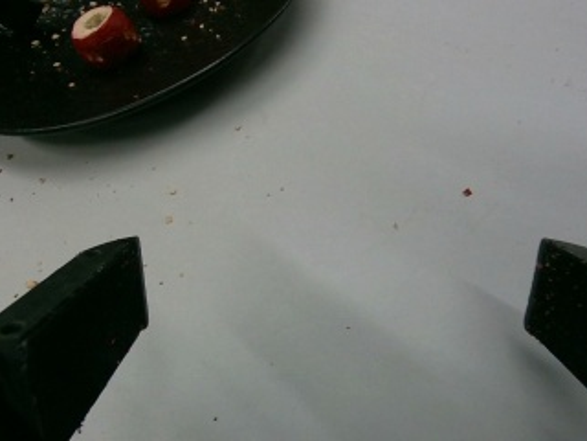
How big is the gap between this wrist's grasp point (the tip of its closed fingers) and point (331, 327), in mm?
25

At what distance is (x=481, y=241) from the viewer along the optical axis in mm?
120

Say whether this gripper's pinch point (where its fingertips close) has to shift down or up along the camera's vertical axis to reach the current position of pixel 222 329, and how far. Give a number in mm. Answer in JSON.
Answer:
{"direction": "down", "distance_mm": 27}

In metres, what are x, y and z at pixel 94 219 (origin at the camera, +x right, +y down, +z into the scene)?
(-0.080, 0.000, 0.161)

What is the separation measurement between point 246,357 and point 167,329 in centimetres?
2.9

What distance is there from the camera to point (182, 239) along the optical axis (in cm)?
14.5

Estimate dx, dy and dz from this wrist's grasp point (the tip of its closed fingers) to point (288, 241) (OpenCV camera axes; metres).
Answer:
(-0.012, 0.001, 0.023)

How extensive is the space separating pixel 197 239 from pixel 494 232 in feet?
0.324

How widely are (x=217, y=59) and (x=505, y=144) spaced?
116 millimetres

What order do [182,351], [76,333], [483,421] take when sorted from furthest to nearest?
[182,351] > [483,421] > [76,333]

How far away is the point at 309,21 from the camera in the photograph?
0.207 meters

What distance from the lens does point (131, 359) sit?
123mm

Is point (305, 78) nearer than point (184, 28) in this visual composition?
Yes

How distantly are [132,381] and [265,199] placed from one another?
0.240 feet

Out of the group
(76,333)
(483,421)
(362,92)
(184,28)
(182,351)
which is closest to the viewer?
(76,333)

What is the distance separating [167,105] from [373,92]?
0.321ft

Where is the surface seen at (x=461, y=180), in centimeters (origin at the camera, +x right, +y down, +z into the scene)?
(5.7, -1.3, 13.4)

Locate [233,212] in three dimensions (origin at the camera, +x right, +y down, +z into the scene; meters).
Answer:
(-0.022, -0.003, 0.147)

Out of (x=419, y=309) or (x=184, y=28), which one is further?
(x=184, y=28)

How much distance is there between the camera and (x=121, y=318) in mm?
77

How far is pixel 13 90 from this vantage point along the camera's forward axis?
204mm

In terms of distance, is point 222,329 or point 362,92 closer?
point 222,329

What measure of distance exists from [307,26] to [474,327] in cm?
16.7

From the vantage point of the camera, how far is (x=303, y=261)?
130mm

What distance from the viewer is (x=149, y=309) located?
0.132 meters

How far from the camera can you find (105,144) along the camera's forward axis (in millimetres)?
186

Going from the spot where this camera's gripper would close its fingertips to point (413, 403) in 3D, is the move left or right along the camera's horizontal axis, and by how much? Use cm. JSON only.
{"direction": "right", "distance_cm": 2.0}
